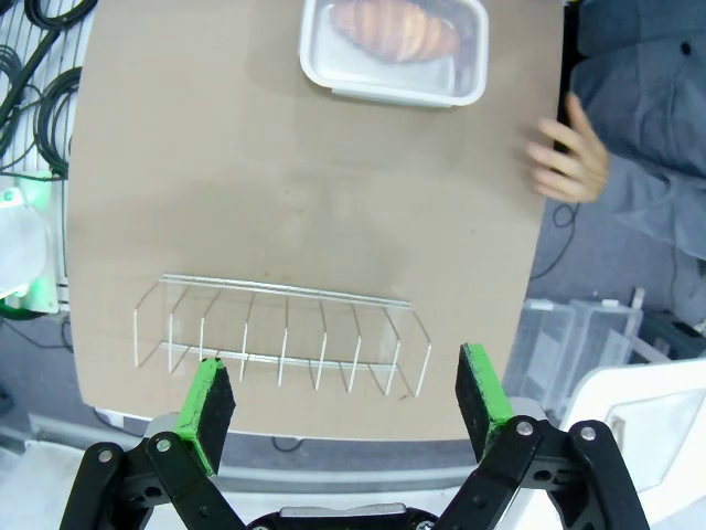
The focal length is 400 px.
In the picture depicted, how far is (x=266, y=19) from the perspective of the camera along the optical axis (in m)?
0.394

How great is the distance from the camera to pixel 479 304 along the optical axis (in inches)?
18.97

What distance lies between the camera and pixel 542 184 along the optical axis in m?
0.411

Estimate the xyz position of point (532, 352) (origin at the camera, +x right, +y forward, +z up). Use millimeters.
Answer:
(725, 1535, -336)

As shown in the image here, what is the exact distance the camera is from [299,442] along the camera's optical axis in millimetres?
1677

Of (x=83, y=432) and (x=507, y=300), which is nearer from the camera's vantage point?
(x=507, y=300)

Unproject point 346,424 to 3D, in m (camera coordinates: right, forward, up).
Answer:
(-0.015, 0.505, -0.202)

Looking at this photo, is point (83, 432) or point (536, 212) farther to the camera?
point (83, 432)

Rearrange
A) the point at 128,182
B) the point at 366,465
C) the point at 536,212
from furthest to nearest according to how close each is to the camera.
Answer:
the point at 366,465 > the point at 536,212 > the point at 128,182

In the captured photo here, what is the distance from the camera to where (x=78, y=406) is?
1506 millimetres

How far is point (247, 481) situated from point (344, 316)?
5.424ft

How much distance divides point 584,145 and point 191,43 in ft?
1.517

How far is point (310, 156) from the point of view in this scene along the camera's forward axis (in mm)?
430

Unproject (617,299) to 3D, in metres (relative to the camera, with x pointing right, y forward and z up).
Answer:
(1.171, 1.542, -0.125)

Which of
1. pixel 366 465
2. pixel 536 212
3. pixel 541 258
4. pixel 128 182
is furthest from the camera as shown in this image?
pixel 366 465

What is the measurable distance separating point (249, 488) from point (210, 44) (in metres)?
1.907

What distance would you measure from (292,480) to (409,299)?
1618mm

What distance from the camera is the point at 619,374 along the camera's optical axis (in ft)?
1.919

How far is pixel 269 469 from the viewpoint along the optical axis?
1.702m

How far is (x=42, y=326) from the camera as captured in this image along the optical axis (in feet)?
4.579

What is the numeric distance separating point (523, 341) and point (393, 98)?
1362 millimetres

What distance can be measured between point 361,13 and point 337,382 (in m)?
0.430

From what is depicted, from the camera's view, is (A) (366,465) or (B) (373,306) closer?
(B) (373,306)
